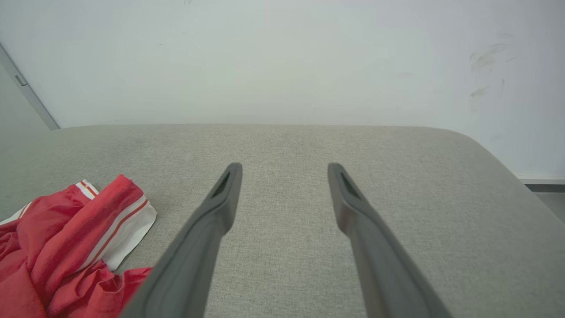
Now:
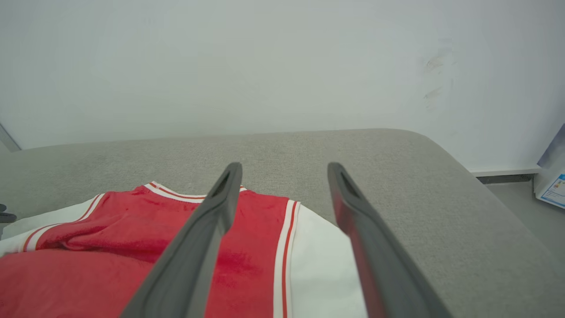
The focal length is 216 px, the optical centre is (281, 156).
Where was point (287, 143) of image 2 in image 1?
[324, 137]
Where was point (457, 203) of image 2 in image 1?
[511, 215]
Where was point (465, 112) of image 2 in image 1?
[512, 115]
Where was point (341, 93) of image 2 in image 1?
[380, 87]
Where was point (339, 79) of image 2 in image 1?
[379, 72]
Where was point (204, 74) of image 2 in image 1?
[239, 61]
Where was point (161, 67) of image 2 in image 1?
[197, 52]
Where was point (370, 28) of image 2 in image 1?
[419, 18]
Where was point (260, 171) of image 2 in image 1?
[299, 166]
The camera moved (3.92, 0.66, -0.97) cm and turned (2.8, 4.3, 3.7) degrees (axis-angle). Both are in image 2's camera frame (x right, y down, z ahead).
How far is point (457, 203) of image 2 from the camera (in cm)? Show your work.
In image 1: (511, 215)
Lens distortion: too large to triangulate
Depth by eye ≈ 30.0 cm
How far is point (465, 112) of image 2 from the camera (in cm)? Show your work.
In image 1: (512, 115)
Lens distortion: too large to triangulate
Depth by eye ≈ 63.8 cm
